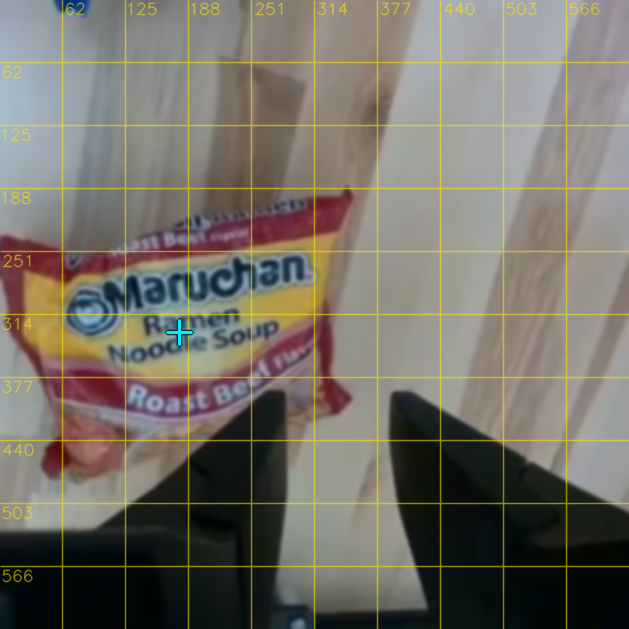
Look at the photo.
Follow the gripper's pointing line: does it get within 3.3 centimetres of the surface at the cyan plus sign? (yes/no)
No
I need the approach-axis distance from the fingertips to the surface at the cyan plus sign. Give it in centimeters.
10.8 centimetres
